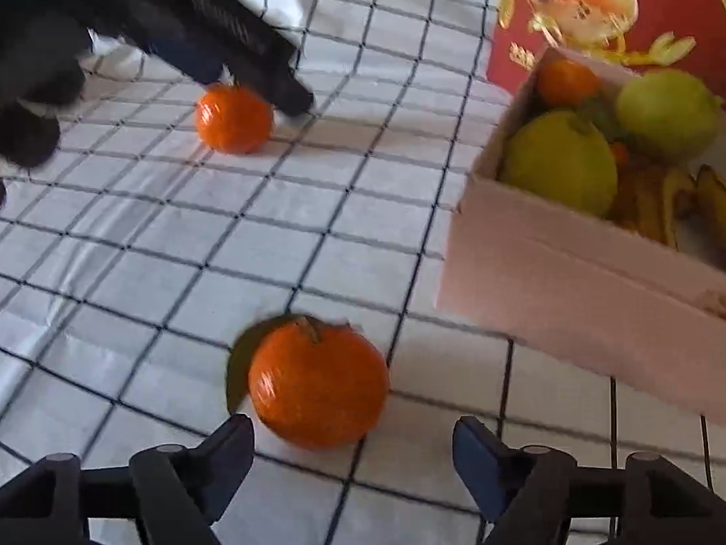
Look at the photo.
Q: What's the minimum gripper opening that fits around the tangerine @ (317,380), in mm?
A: 43 mm
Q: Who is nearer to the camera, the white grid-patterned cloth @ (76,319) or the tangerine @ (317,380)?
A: The tangerine
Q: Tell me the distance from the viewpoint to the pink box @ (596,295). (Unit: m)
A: 0.167 m
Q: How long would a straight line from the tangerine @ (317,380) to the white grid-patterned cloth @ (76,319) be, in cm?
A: 13.2 cm
